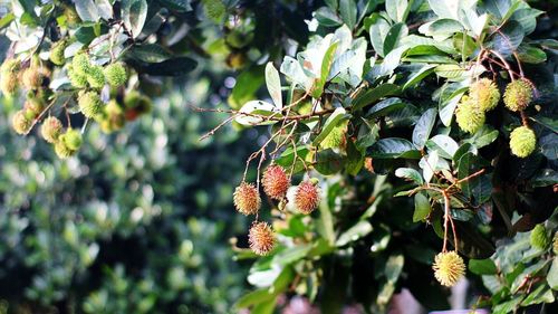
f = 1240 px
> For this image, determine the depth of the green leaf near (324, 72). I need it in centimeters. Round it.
Somewhere near 182cm.
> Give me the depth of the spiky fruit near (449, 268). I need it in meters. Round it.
Somewhere near 1.83m.
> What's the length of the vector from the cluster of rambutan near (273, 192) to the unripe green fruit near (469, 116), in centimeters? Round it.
Roughly 31cm in a straight line.
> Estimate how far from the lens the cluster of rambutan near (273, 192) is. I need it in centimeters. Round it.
Approximately 184cm.
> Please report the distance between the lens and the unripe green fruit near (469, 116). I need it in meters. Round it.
Looks like 1.79m.
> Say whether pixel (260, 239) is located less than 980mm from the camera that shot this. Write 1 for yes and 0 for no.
0
